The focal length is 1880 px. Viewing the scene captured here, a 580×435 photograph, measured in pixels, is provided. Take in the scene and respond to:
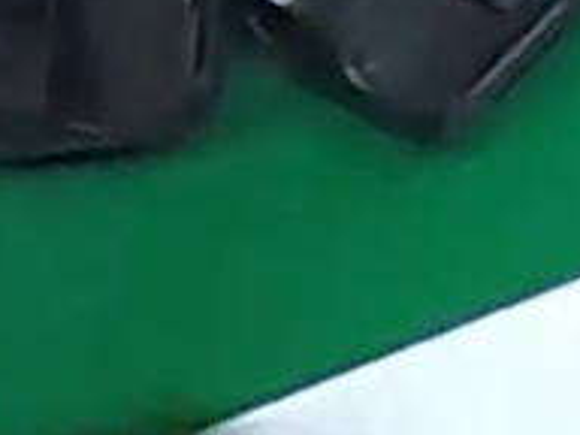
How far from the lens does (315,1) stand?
427 mm

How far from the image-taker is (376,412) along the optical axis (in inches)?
15.00

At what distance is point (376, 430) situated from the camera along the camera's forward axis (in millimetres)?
379

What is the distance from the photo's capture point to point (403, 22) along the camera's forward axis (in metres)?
0.426

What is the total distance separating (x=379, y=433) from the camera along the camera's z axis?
1.243 feet

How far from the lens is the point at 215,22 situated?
41.4 centimetres

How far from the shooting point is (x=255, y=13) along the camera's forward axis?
0.420 m

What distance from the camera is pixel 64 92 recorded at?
0.413 metres
